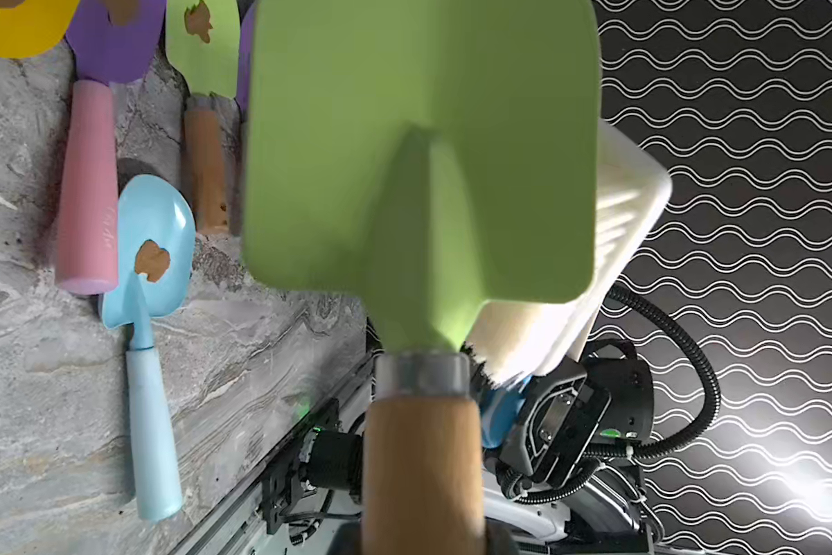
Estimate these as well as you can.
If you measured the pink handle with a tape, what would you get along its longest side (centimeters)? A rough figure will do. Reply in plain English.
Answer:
Roughly 10 cm at its longest.
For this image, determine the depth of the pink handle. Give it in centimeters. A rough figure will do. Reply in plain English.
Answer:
About 23 cm.
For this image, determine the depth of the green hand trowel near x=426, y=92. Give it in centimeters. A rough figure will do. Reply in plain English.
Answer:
Looks like 10 cm.
